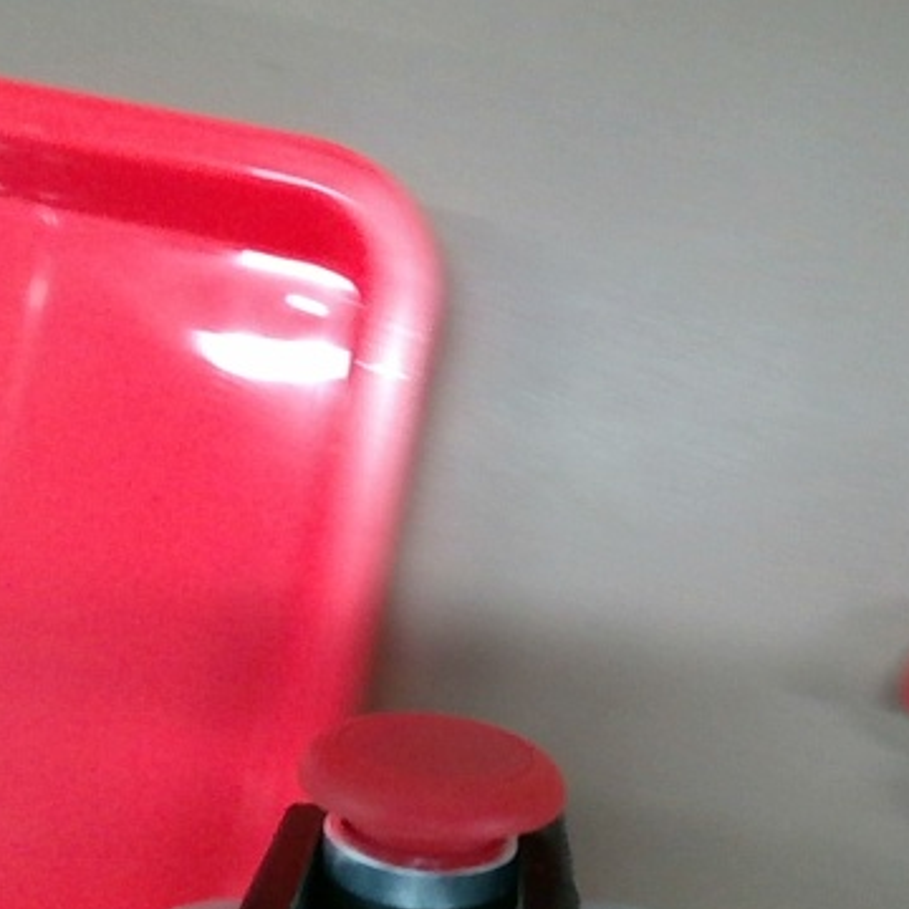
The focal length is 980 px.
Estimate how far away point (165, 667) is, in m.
0.269
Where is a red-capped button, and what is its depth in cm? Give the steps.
Position in the image: (427, 791)
Edge pixels: (300, 776), (565, 798)
Size in the image = √((565 − 300)² + (798 − 776)²) = 266 px
Actual size ≈ 3.8 cm
Depth = focal length × actual size / size in the image = 980 × 3.8 / 266 = 14.0 cm
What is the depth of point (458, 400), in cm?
26.9
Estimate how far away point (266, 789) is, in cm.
25.8
